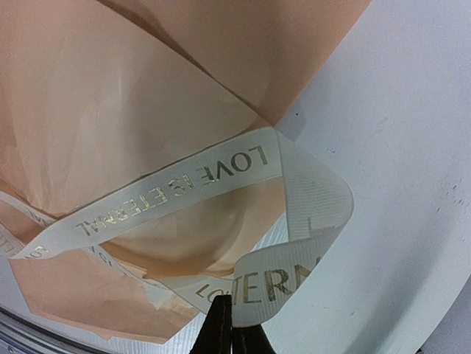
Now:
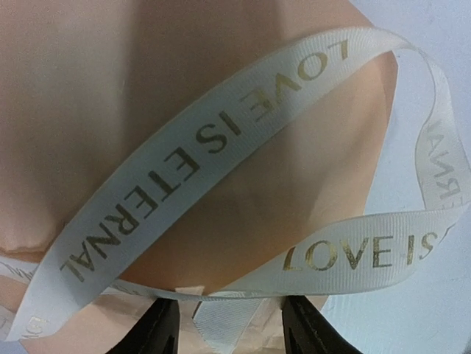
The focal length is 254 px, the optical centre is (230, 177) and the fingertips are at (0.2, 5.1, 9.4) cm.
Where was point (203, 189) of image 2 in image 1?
[167, 212]
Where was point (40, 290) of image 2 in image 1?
[52, 233]
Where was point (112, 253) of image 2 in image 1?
[109, 227]
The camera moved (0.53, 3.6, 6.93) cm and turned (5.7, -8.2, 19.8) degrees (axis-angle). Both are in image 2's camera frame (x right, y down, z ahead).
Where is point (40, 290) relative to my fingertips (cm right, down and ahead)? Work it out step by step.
Same point in image 1: (52, 233)
Lens distortion: too large to triangulate
Estimated depth ~ 8.1 cm
Right of the camera ~ -8.2 cm
Down from the camera ~ 4.9 cm
From the fingertips = (right, down, depth) - fingertips = (-8.2, 4.9, 8.1) - (0.2, 5.1, 9.4) = (-8.4, -0.2, -1.3) cm
Between the fingers? no
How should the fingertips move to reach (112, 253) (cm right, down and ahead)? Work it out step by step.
Same point in image 1: (109, 227)
Lens distortion: significant, but it mostly cancels in the depth
Corrected for the turn = (109, 227) rotated by (-5.7, 8.2, -19.8) degrees = (175, 282)
Disparity in x = 175 - 112 = 63 px
Pixels from centre = 175 - 230 = -55 px
Depth = (focal length * move right - pixels from centre * move ahead) / disparity = (254 * 0.53 - (-55) * 6.93) / 63 = (134.62 - (-381.15)) / 63 = 515.77 / 63 = 8.2 cm
Right of the camera ~ -4.2 cm
Down from the camera ~ 2.7 cm
From the fingertips = (right, down, depth) - fingertips = (-4.2, 2.7, 8.2) - (0.2, 5.1, 9.4) = (-4.4, -2.4, -1.2) cm
Between the fingers? no
